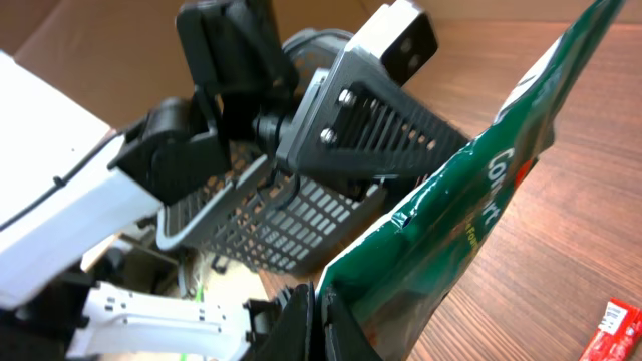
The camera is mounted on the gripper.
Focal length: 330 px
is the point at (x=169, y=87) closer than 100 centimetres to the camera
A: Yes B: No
A
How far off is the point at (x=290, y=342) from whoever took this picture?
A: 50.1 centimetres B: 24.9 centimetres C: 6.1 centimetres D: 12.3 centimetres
C
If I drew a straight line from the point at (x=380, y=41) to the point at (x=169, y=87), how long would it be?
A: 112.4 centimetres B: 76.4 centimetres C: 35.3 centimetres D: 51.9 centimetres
B
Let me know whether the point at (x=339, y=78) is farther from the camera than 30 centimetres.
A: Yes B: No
B
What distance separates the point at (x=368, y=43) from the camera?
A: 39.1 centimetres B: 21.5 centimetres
B
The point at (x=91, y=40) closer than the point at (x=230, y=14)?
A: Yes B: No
B
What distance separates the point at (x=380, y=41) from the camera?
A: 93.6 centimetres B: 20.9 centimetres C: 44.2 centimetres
B
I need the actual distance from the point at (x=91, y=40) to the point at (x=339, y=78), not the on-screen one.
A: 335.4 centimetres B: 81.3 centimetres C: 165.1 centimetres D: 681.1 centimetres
B
